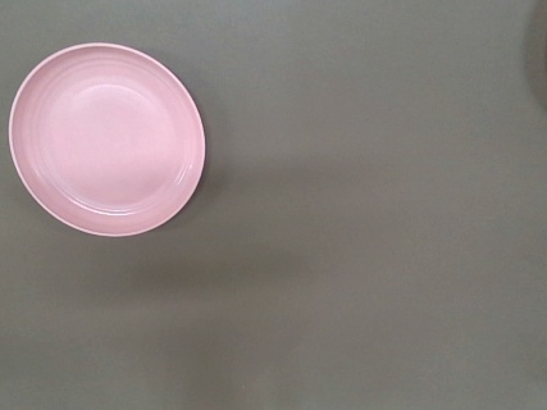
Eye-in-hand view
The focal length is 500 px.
Operator: What distance is the pink plate located at (108, 140) from the camera at? Tell me briefly.
Robot: Looks like 52.8 cm.
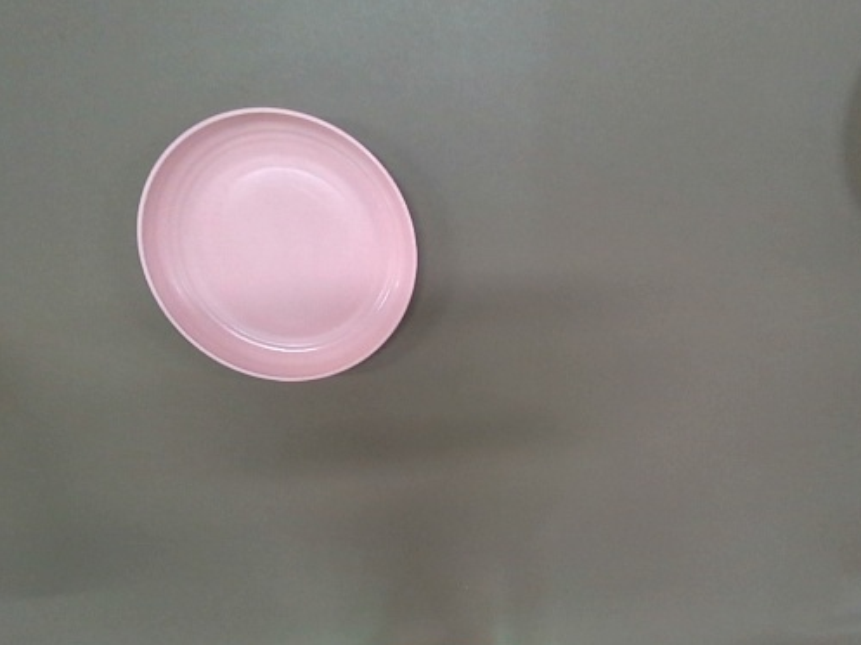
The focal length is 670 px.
Operator: What distance is the pink plate located at (278, 243) from the camera at? Tell me briefly.
Robot: Looks like 51.0 cm.
